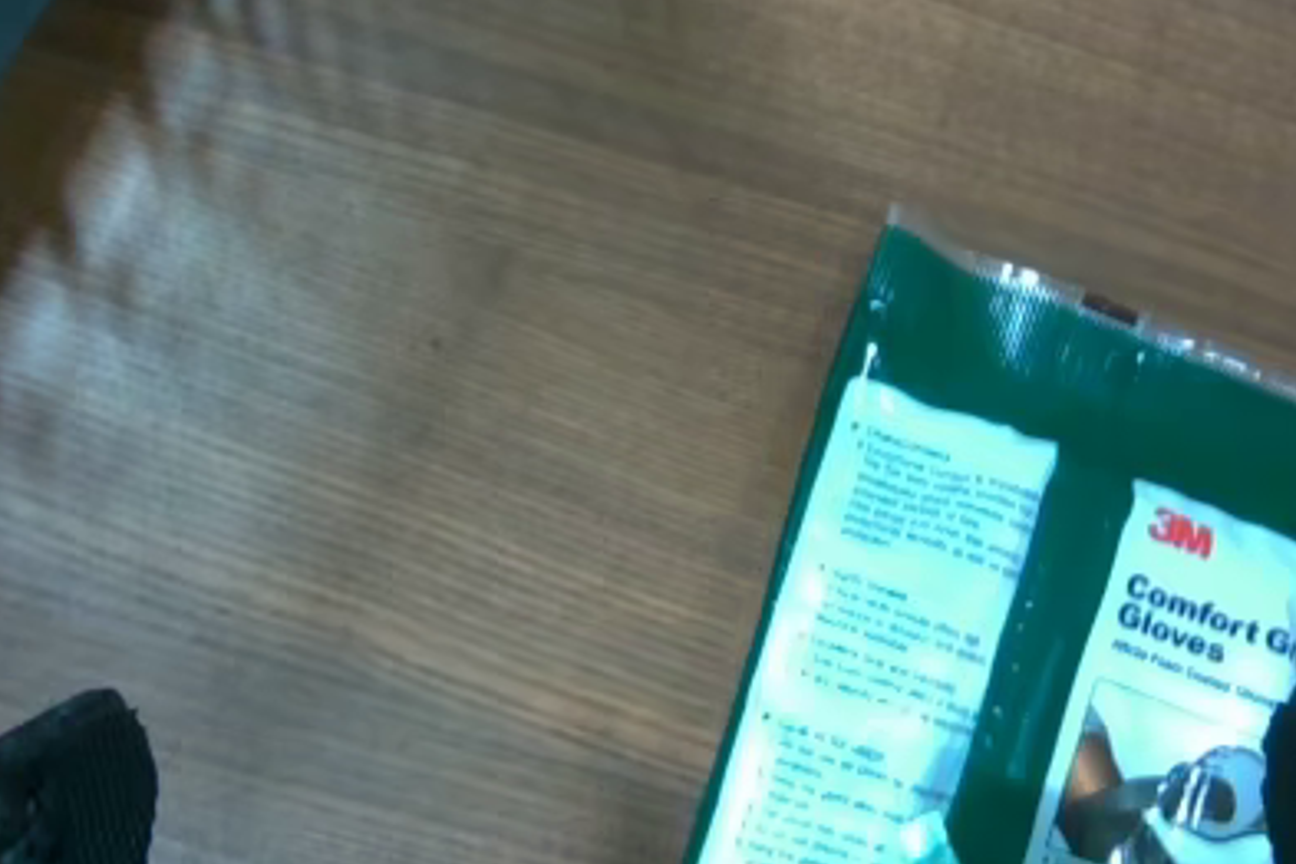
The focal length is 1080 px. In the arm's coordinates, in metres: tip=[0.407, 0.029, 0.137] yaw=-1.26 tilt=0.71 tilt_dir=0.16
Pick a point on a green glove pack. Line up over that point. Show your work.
Green glove pack: pixel (1063, 582)
Where the gripper would land: (622, 680)
Gap right in the picture: about 0.097 m
Gap up in the picture: about 0.022 m
Picture right, in the arm's axes = (cos(yaw), sin(yaw)) = (cos(-1.26), sin(-1.26)) = (0.306, -0.952)
Picture up, in the arm's axes = (-sin(yaw), cos(yaw)) = (0.952, 0.306)
Move = gap right * picture right + gap up * picture up = 0.097 * (0.306, -0.952) + 0.022 * (0.952, 0.306) = (0.051, -0.086) m
Target = tip + move = (0.407, 0.029) + (0.051, -0.086) = (0.458, -0.057) m
Distance to move = sqrt(0.051^2 + (-0.086)^2) = 0.100 m
Lined up before moving (within 0.02 m)? 0.100 >= 0.02, so no
